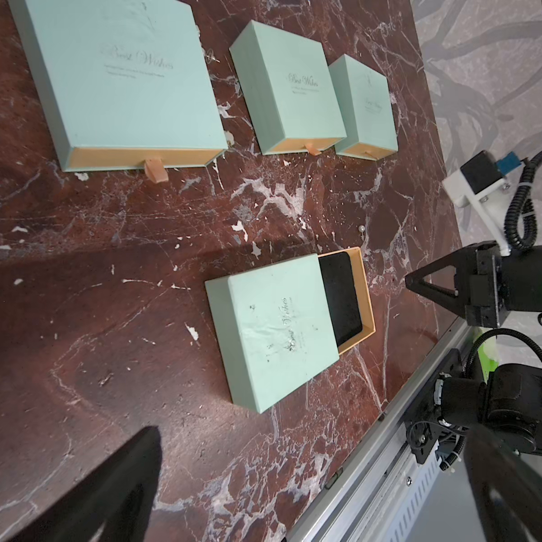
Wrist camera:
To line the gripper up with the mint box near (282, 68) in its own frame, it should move 2.5cm left and 11.5cm up.
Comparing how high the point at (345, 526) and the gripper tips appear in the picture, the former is lower.
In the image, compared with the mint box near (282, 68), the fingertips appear lower.
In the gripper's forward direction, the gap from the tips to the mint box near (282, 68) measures 24.7cm.
